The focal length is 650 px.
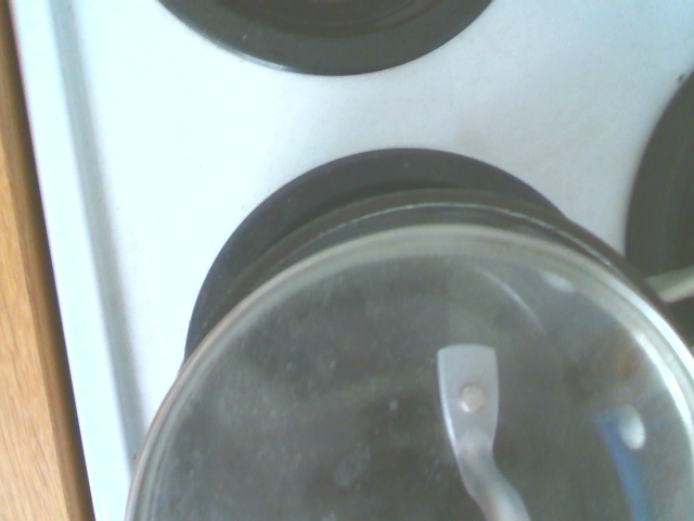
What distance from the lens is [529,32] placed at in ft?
0.921

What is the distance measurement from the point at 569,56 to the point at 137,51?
0.589 ft

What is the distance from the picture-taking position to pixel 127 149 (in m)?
0.263

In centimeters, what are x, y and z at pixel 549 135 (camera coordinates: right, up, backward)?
(8.7, 5.4, -28.3)

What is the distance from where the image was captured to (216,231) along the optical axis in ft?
0.877

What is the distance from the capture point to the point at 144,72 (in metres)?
0.263

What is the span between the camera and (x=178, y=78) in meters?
0.264

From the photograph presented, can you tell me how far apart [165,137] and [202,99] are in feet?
0.070

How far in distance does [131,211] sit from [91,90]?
0.050m

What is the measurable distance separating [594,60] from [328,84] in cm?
11.6

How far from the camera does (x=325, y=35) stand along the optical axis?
26.5 centimetres

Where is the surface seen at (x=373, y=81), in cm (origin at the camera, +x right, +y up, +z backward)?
(1.1, 7.5, -27.3)

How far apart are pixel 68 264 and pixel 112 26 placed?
0.313ft

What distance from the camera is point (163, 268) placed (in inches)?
10.48

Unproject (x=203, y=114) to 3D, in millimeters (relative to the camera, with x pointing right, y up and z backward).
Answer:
(-58, 59, -266)

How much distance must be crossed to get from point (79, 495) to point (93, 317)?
7.3 cm

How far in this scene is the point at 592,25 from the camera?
284mm

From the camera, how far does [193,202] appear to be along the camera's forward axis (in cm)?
26.6
